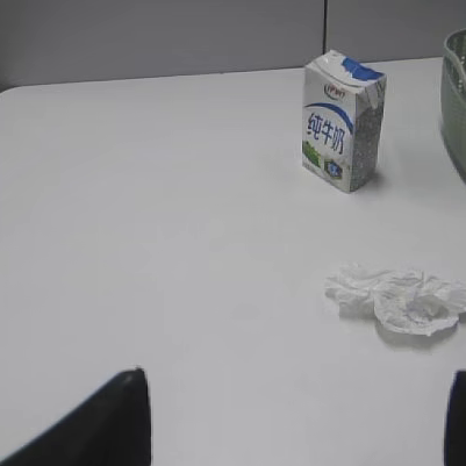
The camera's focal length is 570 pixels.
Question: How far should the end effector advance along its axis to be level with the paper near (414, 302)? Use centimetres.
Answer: 28.6 centimetres.

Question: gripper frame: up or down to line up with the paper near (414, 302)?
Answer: Down.

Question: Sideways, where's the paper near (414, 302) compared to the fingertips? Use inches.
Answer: Right by 3.6 inches.

